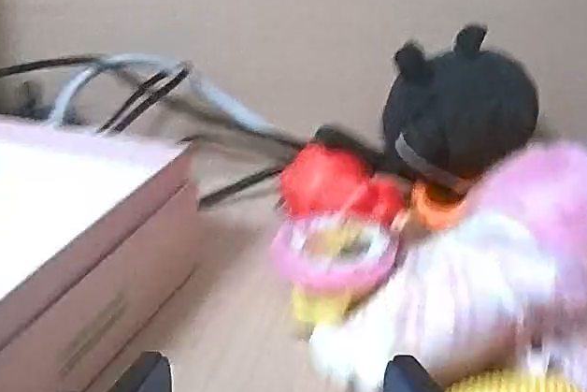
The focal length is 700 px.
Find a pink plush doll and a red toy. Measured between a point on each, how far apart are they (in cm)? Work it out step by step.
Pink plush doll: pixel (542, 249), depth ≈ 26.3 cm
Red toy: pixel (323, 181), depth ≈ 37.3 cm
Offset in the image plane ≈ 8.5 cm
Depth offset = 37.3 − 26.3 = 11.0 cm
Total distance = √(offset in the image plane² + depth offset²) = √(8.5² + 11.0²) = 13.9 cm
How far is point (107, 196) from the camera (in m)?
0.380
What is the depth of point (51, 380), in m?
0.255
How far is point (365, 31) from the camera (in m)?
0.427
